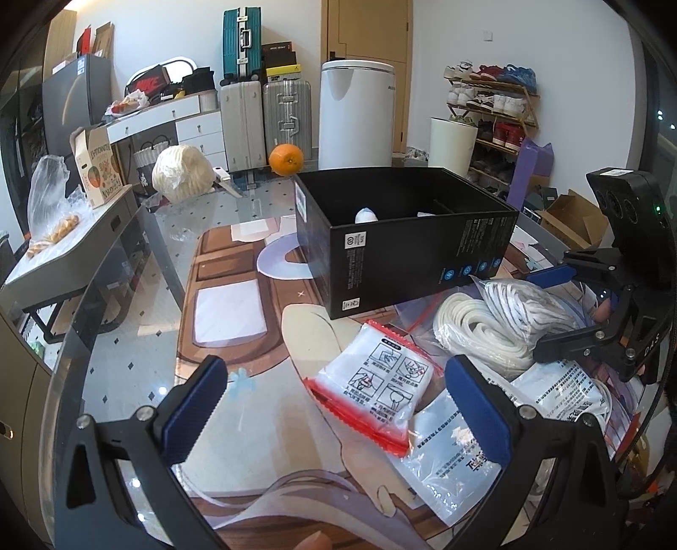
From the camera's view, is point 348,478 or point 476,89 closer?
point 348,478

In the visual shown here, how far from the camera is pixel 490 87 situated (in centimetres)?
111.0

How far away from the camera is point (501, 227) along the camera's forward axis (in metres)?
0.188

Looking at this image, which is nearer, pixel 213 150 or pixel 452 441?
pixel 452 441

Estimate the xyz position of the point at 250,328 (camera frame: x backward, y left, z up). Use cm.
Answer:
(-17.9, 6.3, -3.4)

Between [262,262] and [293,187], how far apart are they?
0.707 ft

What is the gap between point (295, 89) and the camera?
1453 mm

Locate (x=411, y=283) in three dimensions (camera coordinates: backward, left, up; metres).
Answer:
(-0.190, -0.055, -0.001)

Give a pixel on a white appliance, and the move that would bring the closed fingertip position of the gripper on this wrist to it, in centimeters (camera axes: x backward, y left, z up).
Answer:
(357, 114), offset (-24.0, -3.4, 31.3)

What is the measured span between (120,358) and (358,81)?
47.4 cm

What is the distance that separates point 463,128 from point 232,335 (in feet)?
1.373

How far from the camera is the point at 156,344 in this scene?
161 mm

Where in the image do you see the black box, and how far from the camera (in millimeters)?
[407,254], 170 millimeters

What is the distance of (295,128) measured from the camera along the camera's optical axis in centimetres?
165.1

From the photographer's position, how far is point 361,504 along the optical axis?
9.2 cm

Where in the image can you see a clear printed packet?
(449,449)

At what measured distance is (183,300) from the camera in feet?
0.657

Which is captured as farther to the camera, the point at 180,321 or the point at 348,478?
the point at 180,321

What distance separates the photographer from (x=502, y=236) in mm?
196

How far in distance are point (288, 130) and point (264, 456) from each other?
196.9 cm
